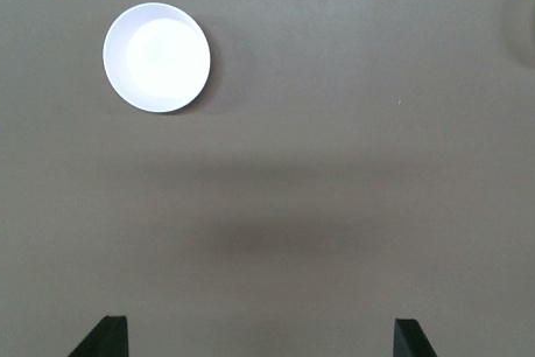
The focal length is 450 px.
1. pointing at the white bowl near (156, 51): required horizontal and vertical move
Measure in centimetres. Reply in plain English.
Needs 15.2 cm left and 15.4 cm up to point at the white bowl near (156, 51).
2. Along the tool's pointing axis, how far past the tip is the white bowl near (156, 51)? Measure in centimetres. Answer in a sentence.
The white bowl near (156, 51) is 39.1 cm ahead.
